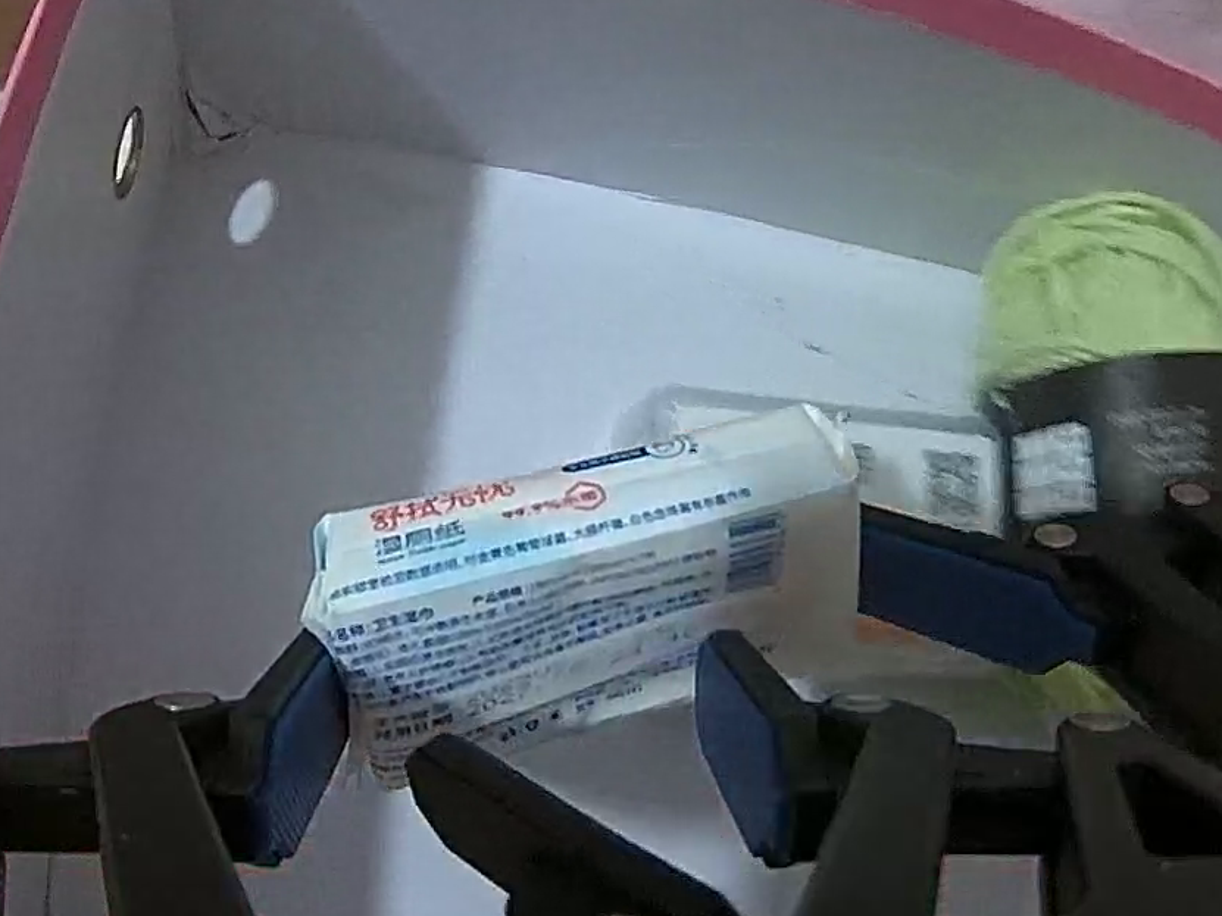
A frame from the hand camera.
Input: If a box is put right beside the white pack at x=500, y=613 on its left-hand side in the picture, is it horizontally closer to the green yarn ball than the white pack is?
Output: no
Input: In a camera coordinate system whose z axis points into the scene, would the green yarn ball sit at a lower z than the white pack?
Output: no
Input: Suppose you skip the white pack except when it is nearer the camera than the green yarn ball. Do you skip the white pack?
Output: no
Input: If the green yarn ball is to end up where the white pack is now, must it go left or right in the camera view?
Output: left
